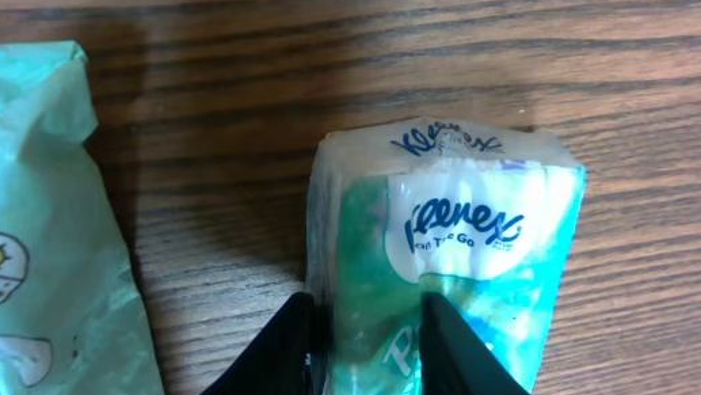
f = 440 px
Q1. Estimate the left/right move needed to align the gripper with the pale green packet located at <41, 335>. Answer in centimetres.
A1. Looks like 4.6 cm to the left.

